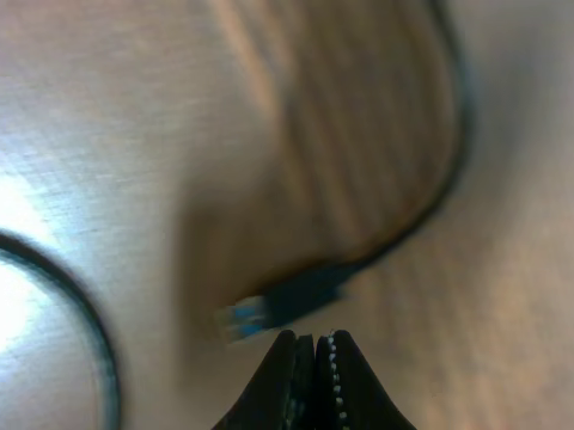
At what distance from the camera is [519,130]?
0.16m

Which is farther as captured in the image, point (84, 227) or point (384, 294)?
point (384, 294)

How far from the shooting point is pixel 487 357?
0.18 meters

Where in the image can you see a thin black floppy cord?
(438, 204)

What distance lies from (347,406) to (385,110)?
106 millimetres

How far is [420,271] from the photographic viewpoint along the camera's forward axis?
0.15 meters

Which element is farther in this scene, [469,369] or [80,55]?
[469,369]

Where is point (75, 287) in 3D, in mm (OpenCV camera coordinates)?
(-61, 21, 117)

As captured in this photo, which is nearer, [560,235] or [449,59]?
[449,59]

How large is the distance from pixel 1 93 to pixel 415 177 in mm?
131

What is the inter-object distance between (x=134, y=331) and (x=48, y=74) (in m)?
0.08

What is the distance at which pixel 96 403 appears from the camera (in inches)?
4.89

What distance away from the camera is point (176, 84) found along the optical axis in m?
0.12

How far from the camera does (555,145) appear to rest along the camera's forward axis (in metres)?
0.17

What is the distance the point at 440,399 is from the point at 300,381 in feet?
0.42

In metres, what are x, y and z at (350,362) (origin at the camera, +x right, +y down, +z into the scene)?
(0.012, 0.029, 0.074)

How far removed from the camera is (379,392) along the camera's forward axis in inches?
2.53

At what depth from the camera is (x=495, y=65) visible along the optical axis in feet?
0.49
